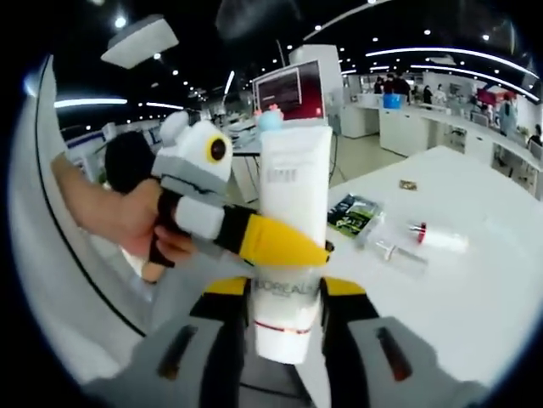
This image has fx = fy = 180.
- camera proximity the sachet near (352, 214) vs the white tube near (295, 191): The white tube
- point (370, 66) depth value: 380 centimetres
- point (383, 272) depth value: 27 centimetres
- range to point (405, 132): 215 centimetres
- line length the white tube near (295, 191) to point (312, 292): 7 centimetres
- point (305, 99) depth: 56 centimetres
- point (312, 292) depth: 10 centimetres
